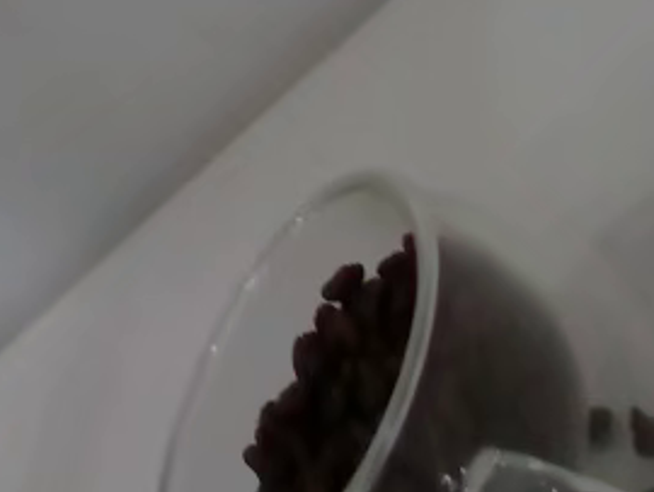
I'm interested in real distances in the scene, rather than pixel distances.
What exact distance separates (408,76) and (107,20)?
0.469ft

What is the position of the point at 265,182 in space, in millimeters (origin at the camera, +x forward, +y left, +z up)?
(507, 21, 22)

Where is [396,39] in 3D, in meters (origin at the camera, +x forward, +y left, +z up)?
(0.464, -0.022, 0.066)

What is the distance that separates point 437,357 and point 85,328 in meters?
0.397

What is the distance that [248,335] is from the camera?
0.292 m

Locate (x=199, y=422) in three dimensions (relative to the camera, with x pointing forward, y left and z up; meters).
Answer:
(0.289, 0.025, -0.034)

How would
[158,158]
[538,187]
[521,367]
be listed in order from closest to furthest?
[521,367] < [538,187] < [158,158]

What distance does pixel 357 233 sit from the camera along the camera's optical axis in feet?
0.918

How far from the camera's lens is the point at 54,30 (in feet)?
1.779

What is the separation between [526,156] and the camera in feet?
1.196

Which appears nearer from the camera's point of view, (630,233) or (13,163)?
(630,233)

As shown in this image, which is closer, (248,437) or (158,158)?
(248,437)

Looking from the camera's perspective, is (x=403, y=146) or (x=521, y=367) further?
(x=403, y=146)

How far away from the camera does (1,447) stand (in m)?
0.635

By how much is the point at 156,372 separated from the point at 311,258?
0.802ft

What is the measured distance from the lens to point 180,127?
1.896 ft

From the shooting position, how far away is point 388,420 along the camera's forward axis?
224 mm

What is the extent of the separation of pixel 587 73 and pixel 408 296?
0.111 metres

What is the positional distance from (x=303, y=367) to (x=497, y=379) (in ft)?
0.190

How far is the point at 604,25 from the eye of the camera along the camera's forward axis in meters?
0.359

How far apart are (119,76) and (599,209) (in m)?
0.276

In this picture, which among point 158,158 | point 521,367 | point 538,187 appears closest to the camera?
point 521,367

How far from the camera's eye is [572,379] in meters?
0.259
